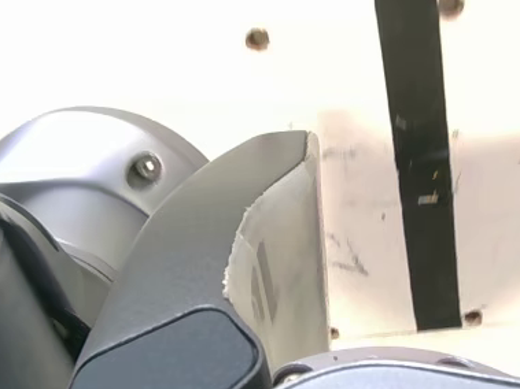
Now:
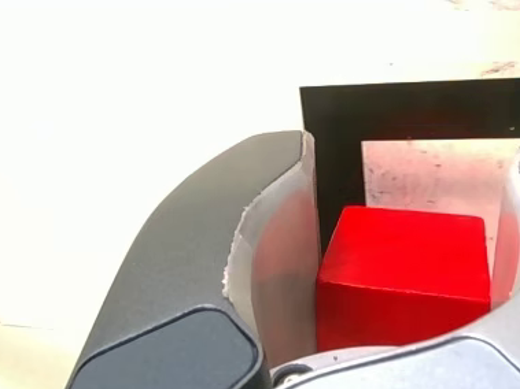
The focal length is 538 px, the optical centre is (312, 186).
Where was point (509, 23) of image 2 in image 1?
out of view
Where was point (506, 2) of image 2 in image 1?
out of view
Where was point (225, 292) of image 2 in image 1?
on the gripper
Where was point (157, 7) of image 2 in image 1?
out of view
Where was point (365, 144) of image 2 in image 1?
out of view
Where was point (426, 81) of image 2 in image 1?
out of view
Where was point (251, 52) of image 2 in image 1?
out of view
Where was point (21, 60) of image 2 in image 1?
out of view
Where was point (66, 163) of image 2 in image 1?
out of view
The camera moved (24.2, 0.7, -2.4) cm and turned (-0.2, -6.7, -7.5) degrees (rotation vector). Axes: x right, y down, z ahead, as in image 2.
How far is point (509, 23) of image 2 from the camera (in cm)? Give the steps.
In image 1: out of view, so can't triangulate
Estimated depth: about 14.3 cm
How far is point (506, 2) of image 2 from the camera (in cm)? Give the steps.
In image 1: out of view, so can't triangulate
Estimated depth: about 14.1 cm
